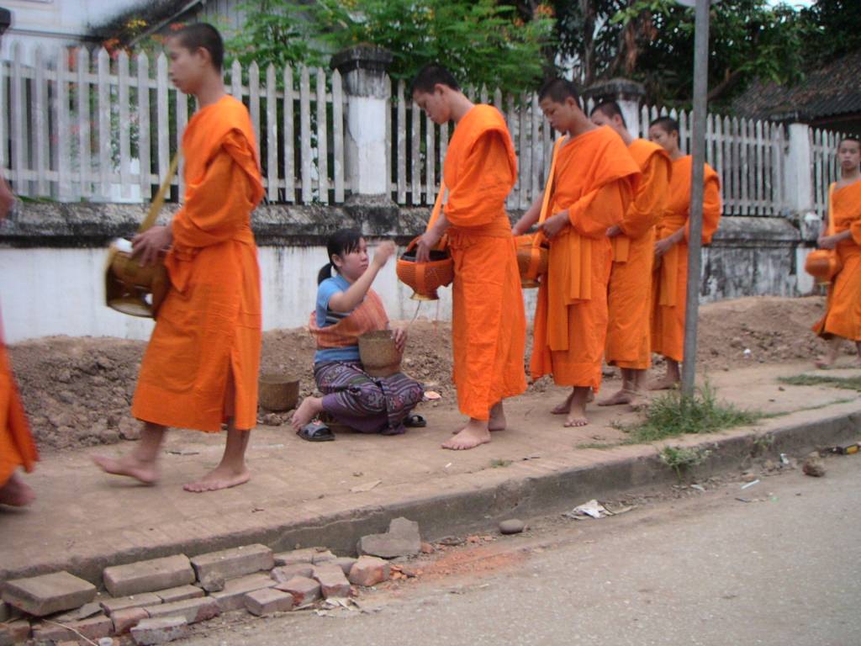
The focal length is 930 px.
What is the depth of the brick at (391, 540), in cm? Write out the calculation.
Endpoints: (357, 544), (421, 538)
Real size ≈ 26.3 cm
Size in pixels = √((421 − 357)² + (544 − 538)²) = 64 px
Distance = focal length × real size ÷ size in pixels = 930 × 26.3 ÷ 64 = 382.2 cm
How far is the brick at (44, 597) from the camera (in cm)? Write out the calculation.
Endpoints: (5, 602), (95, 586)
Real size ≈ 29.4 cm
Size in pixels = √((95 − 5)² + (602 − 586)²) = 91 px
Distance = focal length × real size ÷ size in pixels = 930 × 29.4 ÷ 91 = 300.5 cm
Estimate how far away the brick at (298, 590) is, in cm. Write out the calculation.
Endpoints: (275, 587), (320, 587)
Real size ≈ 16.1 cm
Size in pixels = 320 − 275 = 45 px
Distance = focal length × real size ÷ size in pixels = 930 × 16.1 ÷ 45 = 332.7 cm
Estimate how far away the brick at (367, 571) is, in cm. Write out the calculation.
Endpoints: (349, 571), (390, 571)
Real size ≈ 15.6 cm
Size in pixels = 390 − 349 = 41 px
Distance = focal length × real size ÷ size in pixels = 930 × 15.6 ÷ 41 = 353.9 cm
